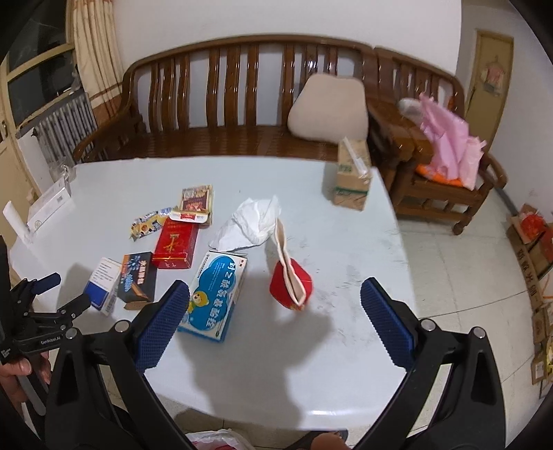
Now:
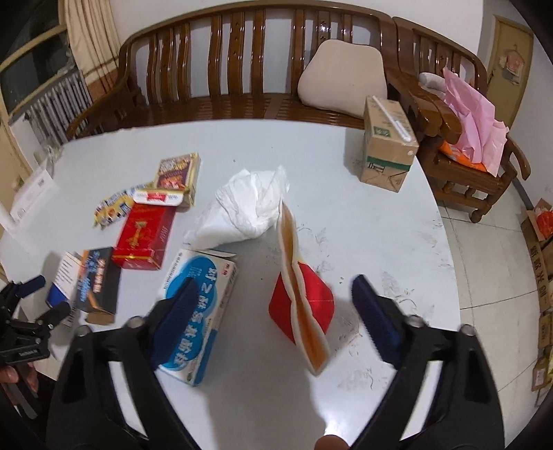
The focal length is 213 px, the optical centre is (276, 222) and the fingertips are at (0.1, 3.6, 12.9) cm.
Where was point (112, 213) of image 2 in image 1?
[145, 228]
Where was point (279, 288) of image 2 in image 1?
[276, 276]
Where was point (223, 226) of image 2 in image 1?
[238, 236]
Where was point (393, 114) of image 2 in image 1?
[357, 153]
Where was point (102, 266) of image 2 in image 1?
[144, 265]
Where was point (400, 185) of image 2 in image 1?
[363, 205]
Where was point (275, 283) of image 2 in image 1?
[273, 273]
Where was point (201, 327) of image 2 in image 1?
[226, 299]
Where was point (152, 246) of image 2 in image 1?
[186, 250]
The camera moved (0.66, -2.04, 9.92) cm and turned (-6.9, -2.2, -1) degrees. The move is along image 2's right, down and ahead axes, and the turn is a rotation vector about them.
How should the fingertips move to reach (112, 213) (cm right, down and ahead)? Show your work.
In image 1: (145, 228)
Lens distortion: too large to triangulate
Estimated depth ≈ 22.3 cm
Right of the camera ≈ -22.0 cm
Down from the camera ≈ -1.2 cm
From the fingertips = (right, down, depth) - fingertips = (-22.0, -1.2, 22.3) - (0.1, 3.6, 12.9) = (-22.1, -4.8, 9.4) cm
Would closing now pinch that exact spot? no
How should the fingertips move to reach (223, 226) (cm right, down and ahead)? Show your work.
In image 1: (238, 236)
Lens distortion: small
Corrected for the turn = (238, 236) rotated by (6.9, 2.2, 1) degrees = (246, 210)
Disparity in x = 246 - 223 = 23 px
Pixels from centre = 246 - 276 = -30 px
Depth = (focal length · move right - pixels from centre · move ahead) / disparity = (213 · 0.66 - (-30) · 9.92) / 23 = (140.58 - (-297.6)) / 23 = 438.18 / 23 = 19.1 cm
Right of the camera = (x - centre x) · depth / focal length = (223 - 276) · 19.1 / 213 = -4.8 cm
Down from the camera = (y - centre y) · depth / focal length = (226 - 222) · 19.1 / 213 = 0.4 cm
From the fingertips = (right, down, depth) - fingertips = (-4.8, 0.4, 19.1) - (0.1, 3.6, 12.9) = (-4.9, -3.2, 6.2) cm
Would closing now pinch that exact spot? no
